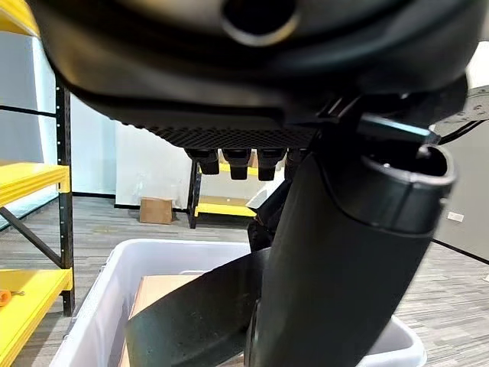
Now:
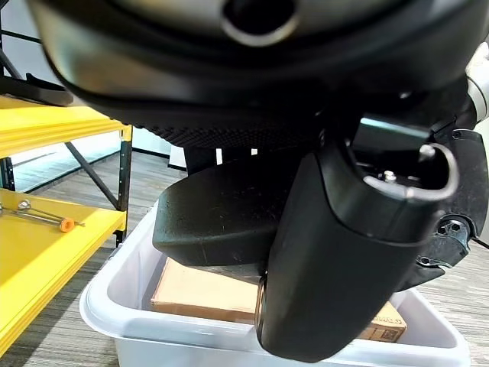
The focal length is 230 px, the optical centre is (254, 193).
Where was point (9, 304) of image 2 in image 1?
out of view
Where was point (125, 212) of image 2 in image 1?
[71, 269]
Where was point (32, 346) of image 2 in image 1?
out of view
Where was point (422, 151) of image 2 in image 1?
on the gripper
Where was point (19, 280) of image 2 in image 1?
out of view
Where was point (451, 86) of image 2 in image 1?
on the gripper
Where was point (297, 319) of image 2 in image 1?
on the gripper
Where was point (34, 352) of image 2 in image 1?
out of view
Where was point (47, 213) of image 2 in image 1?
out of view
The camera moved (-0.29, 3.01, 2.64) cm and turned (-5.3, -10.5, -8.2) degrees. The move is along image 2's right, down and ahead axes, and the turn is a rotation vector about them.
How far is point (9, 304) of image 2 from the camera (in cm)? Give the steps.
Match in image 1: out of view, so can't triangulate
Estimated depth ≈ 50.7 cm
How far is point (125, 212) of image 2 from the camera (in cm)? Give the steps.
Match in image 1: (71, 269)
Lens distortion: small
Without the rotation = (71, 269) rotated by (5.3, 10.5, 8.2) degrees = (128, 218)
Shift in y = 218 − 212 = 6 px, too small to triangulate
Estimated depth ≈ 97.3 cm
